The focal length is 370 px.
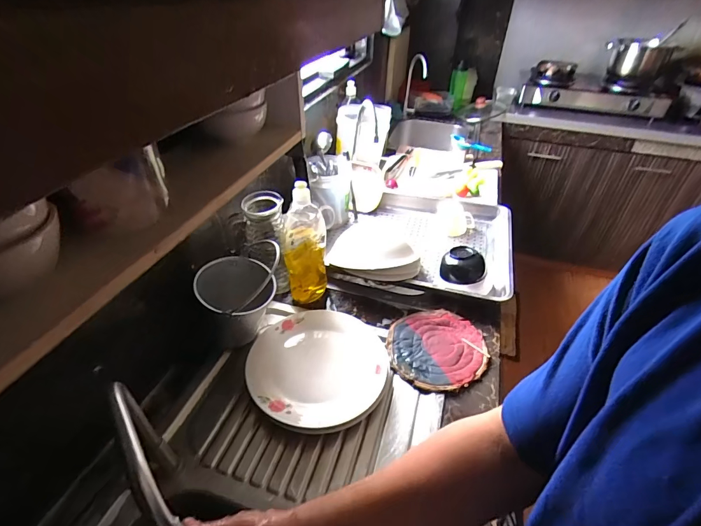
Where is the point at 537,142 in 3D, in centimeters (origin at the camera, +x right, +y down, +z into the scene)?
(90.9, -58.8, 182.2)

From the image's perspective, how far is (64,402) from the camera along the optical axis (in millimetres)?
558

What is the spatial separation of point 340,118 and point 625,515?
1138mm

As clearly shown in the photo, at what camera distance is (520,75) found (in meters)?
2.13

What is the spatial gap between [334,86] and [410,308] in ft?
2.62

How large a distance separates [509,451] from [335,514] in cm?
18.7

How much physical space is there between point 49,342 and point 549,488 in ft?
1.33

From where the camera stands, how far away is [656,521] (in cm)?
18.5

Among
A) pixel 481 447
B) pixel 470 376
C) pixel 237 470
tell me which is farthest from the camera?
pixel 470 376

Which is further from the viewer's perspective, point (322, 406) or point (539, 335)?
point (539, 335)

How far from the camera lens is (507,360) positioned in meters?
1.75

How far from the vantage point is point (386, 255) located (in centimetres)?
80.1

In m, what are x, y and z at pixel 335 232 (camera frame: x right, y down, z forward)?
(-0.042, -0.086, 1.068)

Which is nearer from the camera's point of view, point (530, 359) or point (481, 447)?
point (481, 447)

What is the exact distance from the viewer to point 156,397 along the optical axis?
1.969 feet

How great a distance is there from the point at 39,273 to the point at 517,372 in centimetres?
177.3

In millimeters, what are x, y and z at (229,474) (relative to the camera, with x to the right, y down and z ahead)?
(-180, 315, 557)

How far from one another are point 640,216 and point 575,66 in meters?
0.82

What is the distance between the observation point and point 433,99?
195.2 centimetres

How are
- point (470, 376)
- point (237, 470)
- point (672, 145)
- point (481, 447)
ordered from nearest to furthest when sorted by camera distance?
point (481, 447) < point (237, 470) < point (470, 376) < point (672, 145)

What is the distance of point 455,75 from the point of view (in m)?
1.97

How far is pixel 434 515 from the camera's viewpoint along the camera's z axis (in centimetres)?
37.2

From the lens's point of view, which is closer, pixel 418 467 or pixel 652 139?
pixel 418 467
